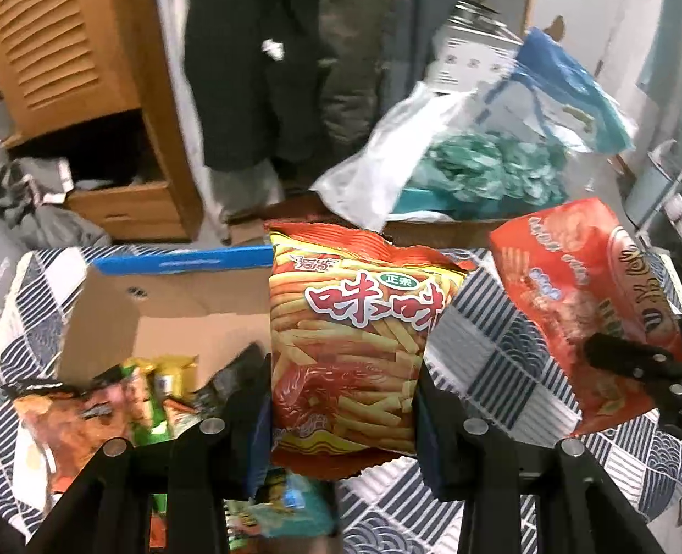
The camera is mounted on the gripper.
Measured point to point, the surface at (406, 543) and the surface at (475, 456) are 245 mm apart.
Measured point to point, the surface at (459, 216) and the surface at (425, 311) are 454 mm apart.
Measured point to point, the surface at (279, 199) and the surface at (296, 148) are 301 mm apart.
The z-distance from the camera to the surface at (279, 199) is 816 mm.
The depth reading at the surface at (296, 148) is 527 mm.
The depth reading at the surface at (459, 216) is 513 mm.
